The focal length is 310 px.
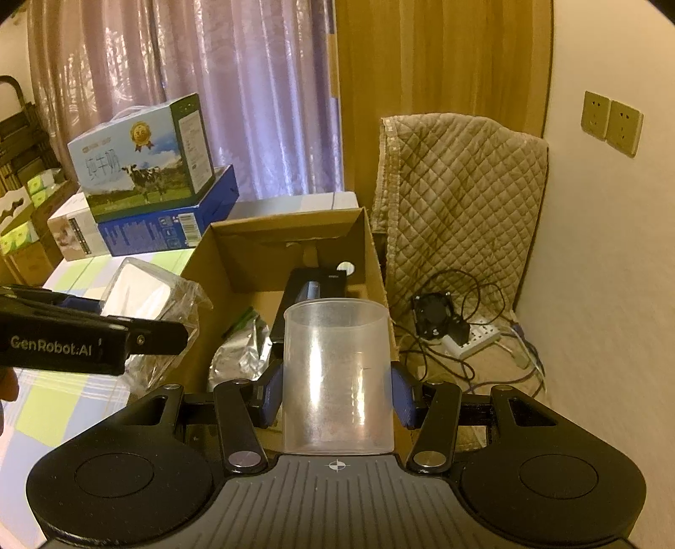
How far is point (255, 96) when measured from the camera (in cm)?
123.9

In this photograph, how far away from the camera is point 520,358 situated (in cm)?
70.9

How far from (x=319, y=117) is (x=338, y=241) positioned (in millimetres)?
1135

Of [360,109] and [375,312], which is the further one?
[360,109]

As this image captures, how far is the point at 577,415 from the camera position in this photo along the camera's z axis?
20.34 inches

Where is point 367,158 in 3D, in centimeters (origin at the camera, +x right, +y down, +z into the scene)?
(7.0, -30.1, 66.5)

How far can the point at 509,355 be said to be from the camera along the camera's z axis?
723 millimetres

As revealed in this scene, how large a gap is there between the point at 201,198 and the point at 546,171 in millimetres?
780

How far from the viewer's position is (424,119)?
567 mm

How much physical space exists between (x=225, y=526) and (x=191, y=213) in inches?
23.22

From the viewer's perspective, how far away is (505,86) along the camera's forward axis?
52.5 cm

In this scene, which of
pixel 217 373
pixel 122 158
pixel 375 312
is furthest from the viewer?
pixel 122 158

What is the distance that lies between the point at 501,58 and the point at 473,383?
0.757 metres

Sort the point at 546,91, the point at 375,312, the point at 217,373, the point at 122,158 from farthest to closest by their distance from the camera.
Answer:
the point at 546,91, the point at 122,158, the point at 217,373, the point at 375,312

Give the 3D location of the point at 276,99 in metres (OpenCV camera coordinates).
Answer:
(-0.273, -0.885, 1.247)

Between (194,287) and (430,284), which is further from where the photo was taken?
(430,284)

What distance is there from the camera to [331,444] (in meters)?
0.105

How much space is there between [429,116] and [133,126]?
576mm

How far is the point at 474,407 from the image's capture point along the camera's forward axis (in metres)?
0.082

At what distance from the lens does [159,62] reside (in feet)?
3.393

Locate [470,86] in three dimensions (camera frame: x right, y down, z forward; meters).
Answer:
(0.292, -0.447, 0.538)

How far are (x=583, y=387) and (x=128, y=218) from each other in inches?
40.73

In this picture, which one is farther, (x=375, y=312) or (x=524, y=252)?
(x=524, y=252)
